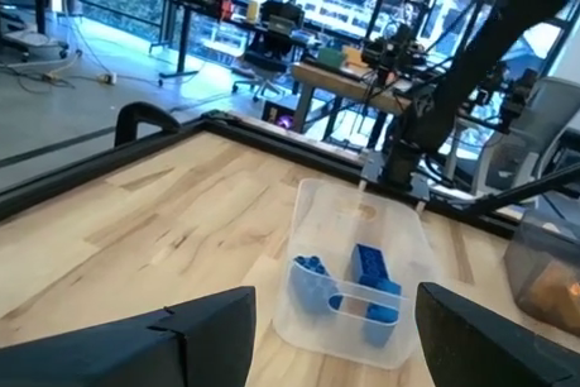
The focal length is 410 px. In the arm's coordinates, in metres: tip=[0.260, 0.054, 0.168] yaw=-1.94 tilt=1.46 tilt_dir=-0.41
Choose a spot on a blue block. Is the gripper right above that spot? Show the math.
Blue block: at (315, 288)
Where the gripper would land: below the image
Gap right in the image ≈ 0.036 m
Gap up in the image ≈ 0.176 m
Image right, in the arm's axes = (cos(yaw), sin(yaw)) = (cos(-1.94), sin(-1.94)) = (-0.361, -0.933)
Image up, in the arm's axes = (-sin(yaw), cos(yaw)) = (0.933, -0.361)
Move = gap right × image right + gap up × image up = 0.036 × (-0.361, -0.933) + 0.176 × (0.933, -0.361) = (0.151, -0.097) m
Goal = tip + move = (0.260, 0.054) + (0.151, -0.097) = (0.411, -0.043) m
Distance to move = √(0.151² + (-0.097)²) = 0.179 m
Lined up (within 0.02 m)? 0.179 ≥ 0.02, so no
